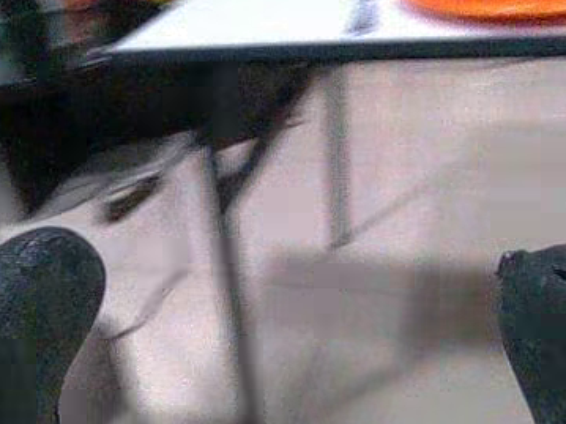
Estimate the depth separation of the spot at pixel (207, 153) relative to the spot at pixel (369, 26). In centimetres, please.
about 16.9 cm
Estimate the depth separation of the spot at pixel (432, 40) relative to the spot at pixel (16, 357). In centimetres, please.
about 49.8 cm
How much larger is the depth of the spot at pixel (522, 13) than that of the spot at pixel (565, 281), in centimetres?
about 47.6 cm
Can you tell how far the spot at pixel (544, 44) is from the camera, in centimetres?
about 54.0 cm
